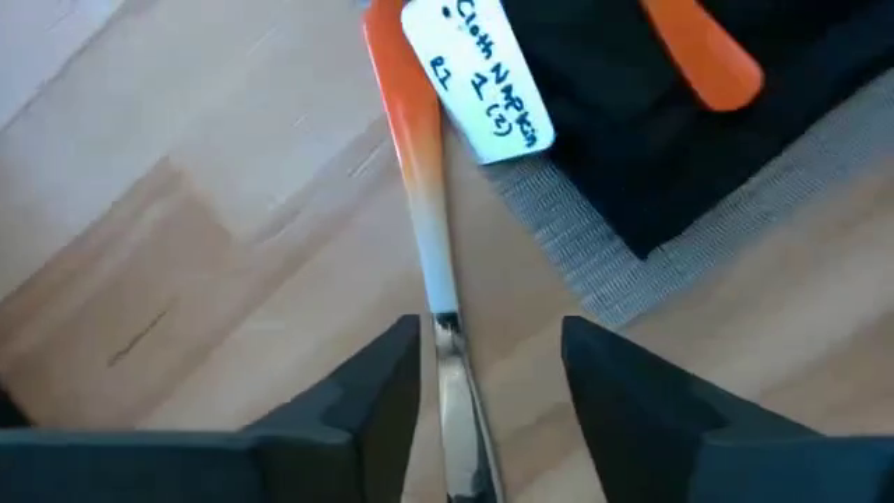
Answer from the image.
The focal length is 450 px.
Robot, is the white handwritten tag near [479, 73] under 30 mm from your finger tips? No.
